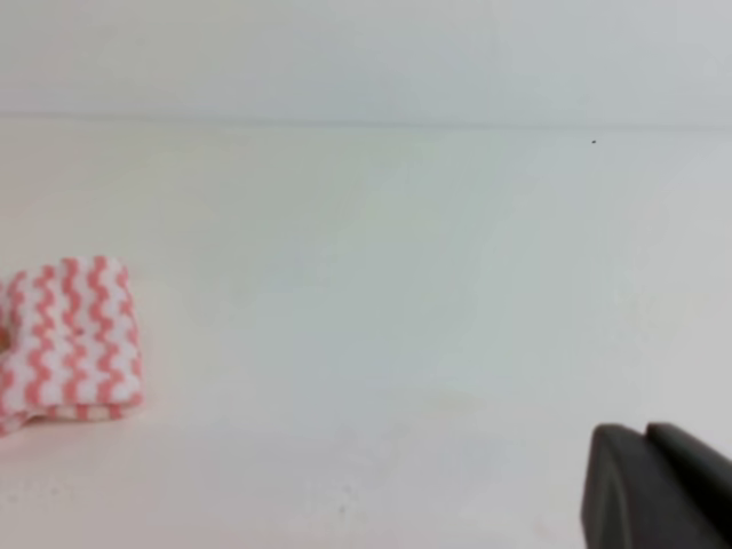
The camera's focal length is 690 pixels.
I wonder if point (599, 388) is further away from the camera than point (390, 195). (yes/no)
no
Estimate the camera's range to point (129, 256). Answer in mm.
421 mm
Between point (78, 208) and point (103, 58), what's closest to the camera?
point (78, 208)
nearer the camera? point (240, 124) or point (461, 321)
point (461, 321)
